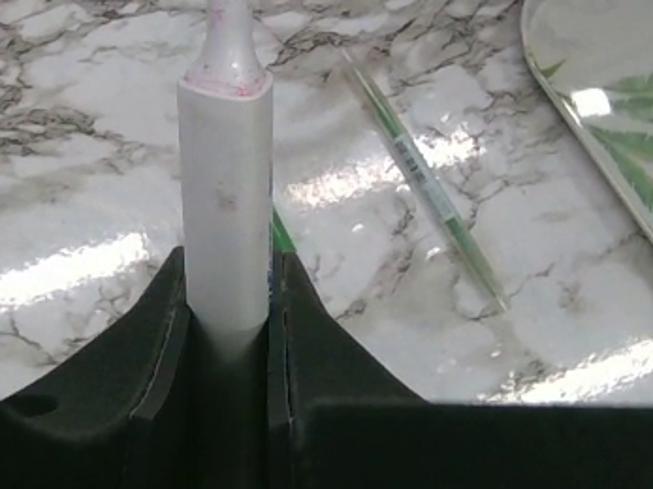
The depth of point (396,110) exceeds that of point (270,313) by 270 mm.
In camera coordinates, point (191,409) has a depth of 109 mm.
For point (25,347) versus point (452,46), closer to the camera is point (25,347).
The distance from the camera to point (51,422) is 67 mm.
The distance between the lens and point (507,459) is 33 mm.
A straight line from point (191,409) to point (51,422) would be 44 mm long.
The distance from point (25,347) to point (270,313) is 257 mm.
